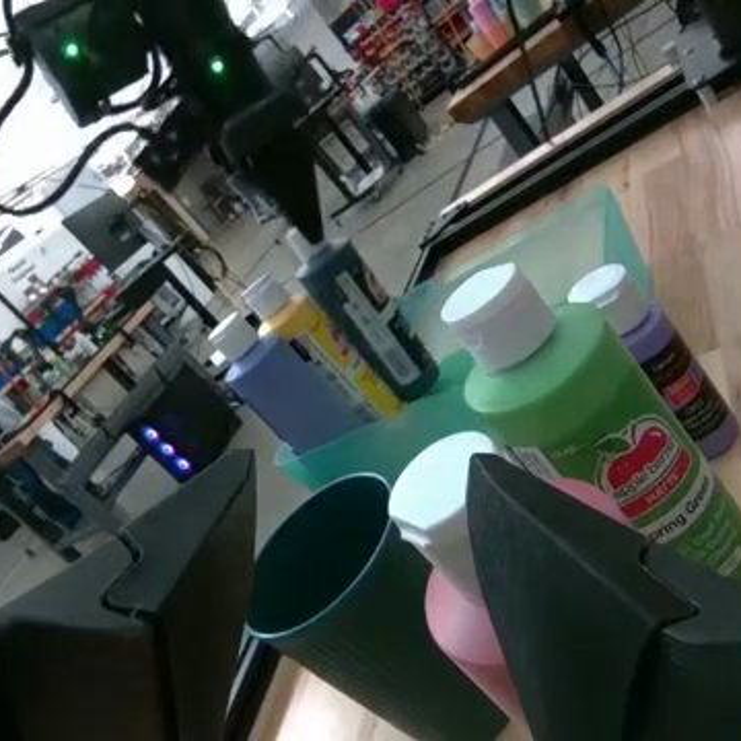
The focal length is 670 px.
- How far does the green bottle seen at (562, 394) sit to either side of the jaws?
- Right by 59 millimetres
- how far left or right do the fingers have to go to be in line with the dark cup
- Left by 5 millimetres
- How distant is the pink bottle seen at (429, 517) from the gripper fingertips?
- About 22 millimetres
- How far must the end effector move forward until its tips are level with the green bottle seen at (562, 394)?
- About 77 millimetres
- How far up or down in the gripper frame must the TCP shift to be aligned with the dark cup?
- Down by 107 millimetres
